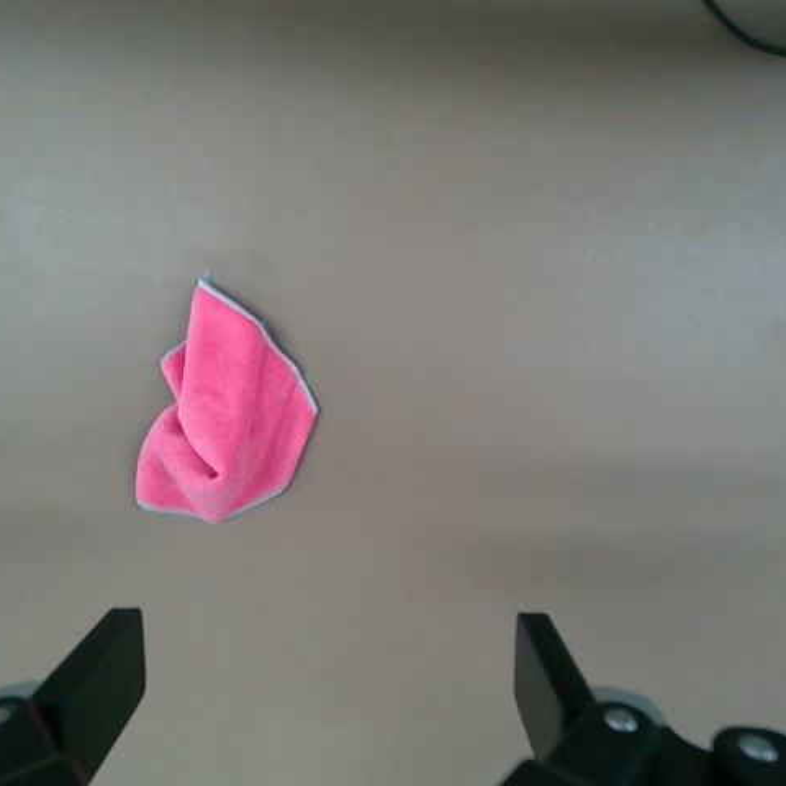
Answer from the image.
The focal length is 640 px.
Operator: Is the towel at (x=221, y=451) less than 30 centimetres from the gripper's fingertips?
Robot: Nope.
